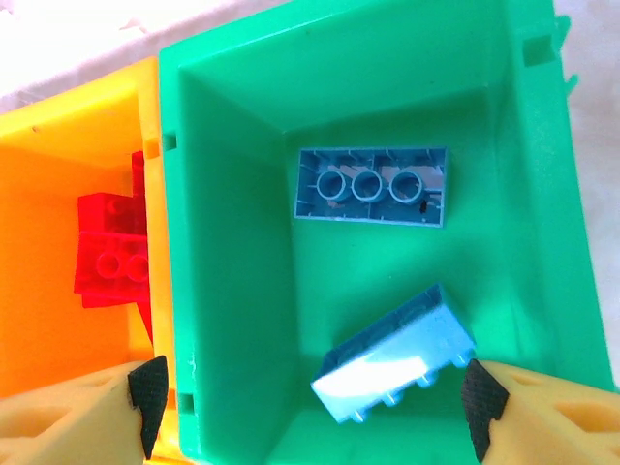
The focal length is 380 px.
Estimate how far from the lens the containers at (233,242) is.
a) 30.4 cm
b) 3.8 cm
c) 7.6 cm
d) 15.2 cm
Answer: d)
Estimate how far from the lens the tilted light blue brick at (398,358) is.
a) 3.9 cm
b) 14.3 cm
c) 2.1 cm
d) 7.5 cm
Answer: b)
Estimate how far from the lens the point at (525,338) is.
a) 8.3 cm
b) 13.3 cm
Answer: b)
Estimate how far from the lens the point at (156,205) is.
a) 13.6 cm
b) 35.4 cm
c) 22.0 cm
d) 8.4 cm
Answer: a)
Estimate how far from the lens the point at (390,98) is.
a) 32.9 cm
b) 65.8 cm
c) 8.2 cm
d) 16.4 cm
Answer: d)
Estimate how far from the lens the point at (111,103) is.
a) 15.1 cm
b) 7.3 cm
c) 21.8 cm
d) 10.5 cm
Answer: a)
Please determine how far apart the containers at (233,242) and the tilted light blue brick at (398,358) are.
a) 17.6 cm
b) 7.8 cm
c) 11.7 cm
Answer: b)
